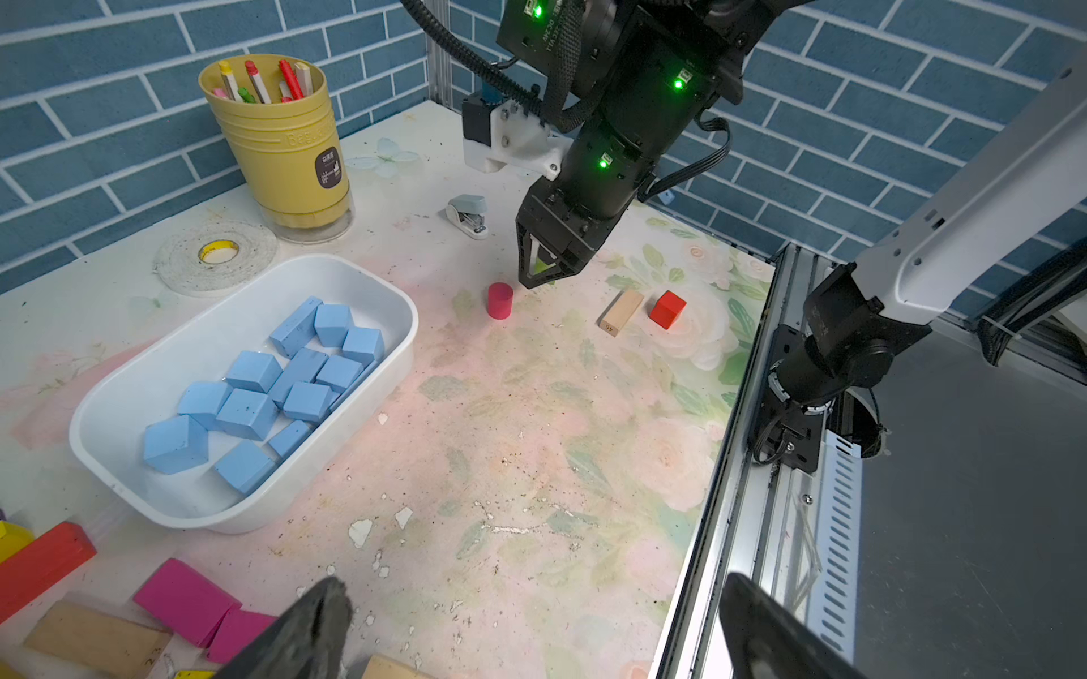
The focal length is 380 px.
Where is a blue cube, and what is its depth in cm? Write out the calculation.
Location: (175, 439)
Opposite edges: (167, 420), (183, 470)
Span in pixels = sqrt((183 - 167)**2 + (470 - 420)**2) = 52 px
True span ~ 4.0 cm
Distance from the camera = focal length * true span / span in pixels = 380 * 4.0 / 52 = 29.2 cm
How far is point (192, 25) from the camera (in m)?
0.429
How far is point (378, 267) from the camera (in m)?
0.479
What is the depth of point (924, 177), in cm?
51.5
